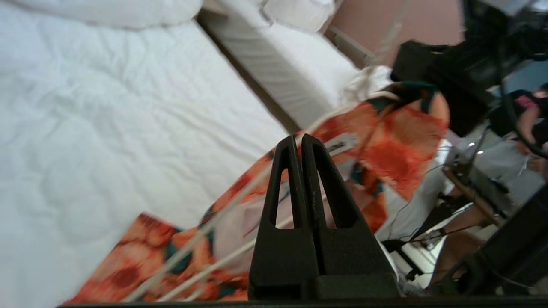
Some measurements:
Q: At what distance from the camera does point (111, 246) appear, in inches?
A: 15.8 inches
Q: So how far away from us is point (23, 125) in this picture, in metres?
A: 0.476 metres
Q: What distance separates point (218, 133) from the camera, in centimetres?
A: 72.4 centimetres
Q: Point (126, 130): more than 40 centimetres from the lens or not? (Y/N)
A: Y
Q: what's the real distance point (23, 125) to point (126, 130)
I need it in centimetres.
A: 16.0 centimetres
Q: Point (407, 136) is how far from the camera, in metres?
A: 0.235 metres
